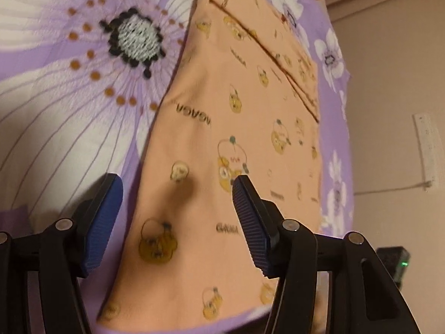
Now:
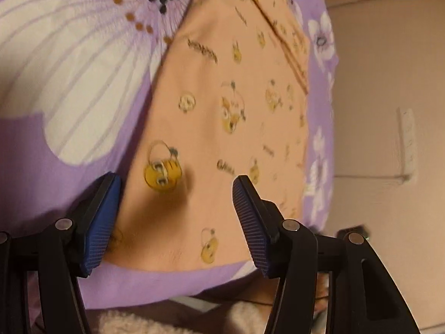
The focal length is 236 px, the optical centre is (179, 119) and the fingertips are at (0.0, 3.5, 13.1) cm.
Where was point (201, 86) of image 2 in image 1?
[194, 151]
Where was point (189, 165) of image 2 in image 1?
[185, 235]
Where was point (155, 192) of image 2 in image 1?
[151, 265]
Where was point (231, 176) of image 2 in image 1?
[234, 234]
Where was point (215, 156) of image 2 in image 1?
[214, 219]
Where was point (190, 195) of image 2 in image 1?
[188, 260]
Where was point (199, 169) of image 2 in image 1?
[197, 235]
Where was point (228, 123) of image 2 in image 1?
[229, 181]
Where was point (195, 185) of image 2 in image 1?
[193, 251]
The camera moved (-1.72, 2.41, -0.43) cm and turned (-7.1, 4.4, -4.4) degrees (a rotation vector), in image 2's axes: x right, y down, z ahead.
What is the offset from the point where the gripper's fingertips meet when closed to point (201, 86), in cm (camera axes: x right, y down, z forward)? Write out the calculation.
Match in image 1: (194, 151)
Lens distortion: small
Corrected for the turn = (194, 151) rotated by (7.1, -4.4, 4.4) degrees = (174, 122)
Disparity in y = 122 − 86 = 36 px
Pixels from centre = 122 − 119 = 3 px
Depth = (focal length × move down − pixels from centre × move ahead) / disparity = (236 × 2.41 − 3 × (-0.43)) / 36 = (568.76 − (-1.29)) / 36 = 570.05 / 36 = 15.8 cm
Right of the camera = (x − centre x) × depth / focal length = (201 − 179) × 15.8 / 236 = 1.5 cm
Down from the camera = (y − centre y) × depth / focal length = (86 − 119) × 15.8 / 236 = -2.2 cm
From the fingertips = (right, down, depth) − fingertips = (1.5, -2.2, 15.8) − (0.0, 3.5, 13.1) = (1.5, -5.7, 2.7) cm
Between the fingers? no
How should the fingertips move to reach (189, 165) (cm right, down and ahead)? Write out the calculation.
Match in image 1: (185, 235)
Lens distortion: too large to triangulate
Depth by eye ≈ 13.3 cm
Right of the camera = (x − centre x) × depth / focal length = (189 − 179) × 13.3 / 236 = 0.6 cm
Down from the camera = (y − centre y) × depth / focal length = (165 − 119) × 13.3 / 236 = 2.6 cm
From the fingertips = (right, down, depth) − fingertips = (0.6, 2.6, 13.3) − (0.0, 3.5, 13.1) = (0.6, -0.9, 0.2) cm
Between the fingers? yes
